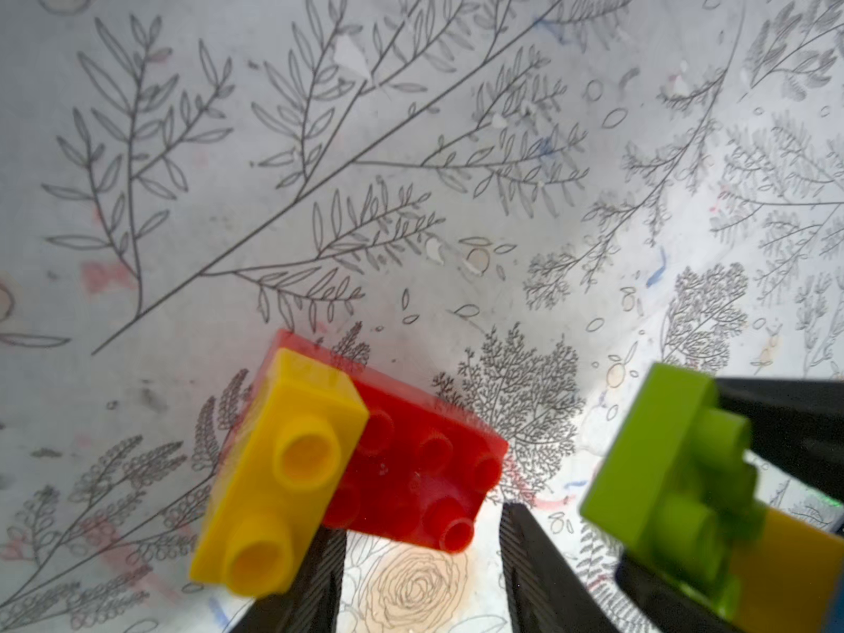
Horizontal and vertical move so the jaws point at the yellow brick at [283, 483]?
left 20 mm, up 43 mm

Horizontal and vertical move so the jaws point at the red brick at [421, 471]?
right 1 mm, up 22 mm

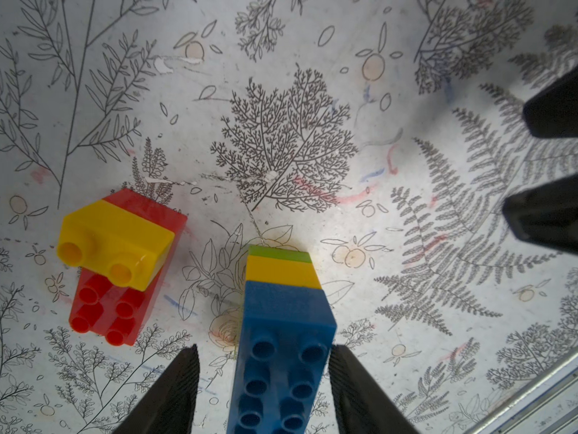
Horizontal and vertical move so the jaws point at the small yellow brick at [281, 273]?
right 9 mm, up 22 mm

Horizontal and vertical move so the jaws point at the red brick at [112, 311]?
left 68 mm, up 2 mm

